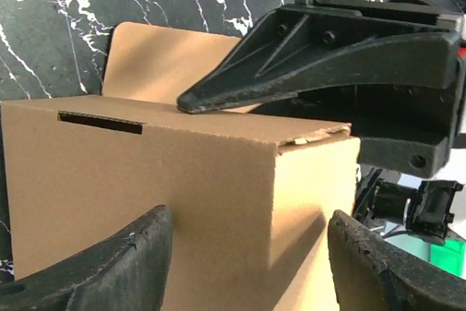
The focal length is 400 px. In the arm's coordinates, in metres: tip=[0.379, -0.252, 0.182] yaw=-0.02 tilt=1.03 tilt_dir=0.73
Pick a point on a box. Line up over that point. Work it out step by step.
Box: at (251, 174)
Where the gripper would land: (247, 208)
Gap right in the image ≈ -0.013 m
Gap up in the image ≈ 0.019 m
Image right, in the arm's axes = (cos(yaw), sin(yaw)) = (cos(-0.02), sin(-0.02)) = (1.000, -0.020)
Image up, in the arm's axes = (-sin(yaw), cos(yaw)) = (0.020, 1.000)
Move = gap right · image right + gap up · image up = -0.013 · (1.000, -0.020) + 0.019 · (0.020, 1.000) = (-0.013, 0.019) m
New position = tip + move = (0.379, -0.252) + (-0.013, 0.019) = (0.366, -0.233) m
Distance to move = √((-0.013)² + 0.019²) = 0.023 m
Lined up already (within 0.02 m)? 0.023 ≥ 0.02, so no
